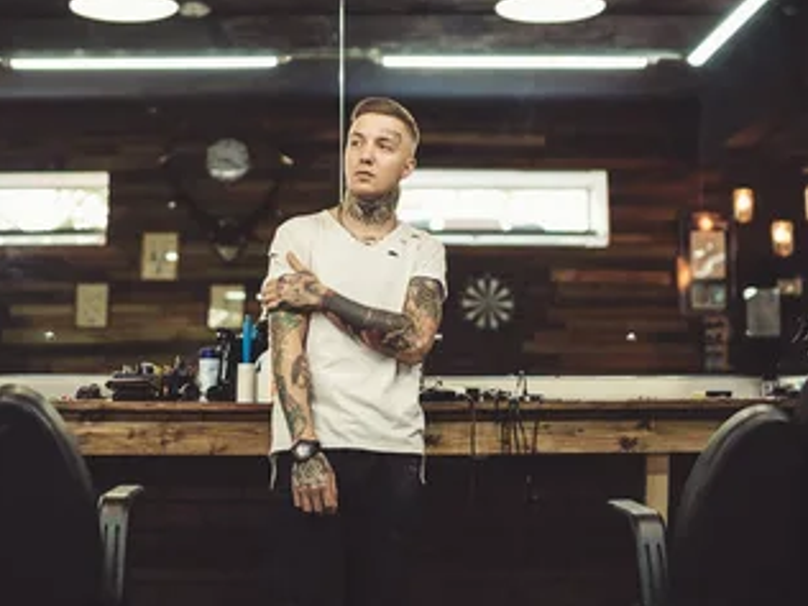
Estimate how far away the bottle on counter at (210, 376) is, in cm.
437.9
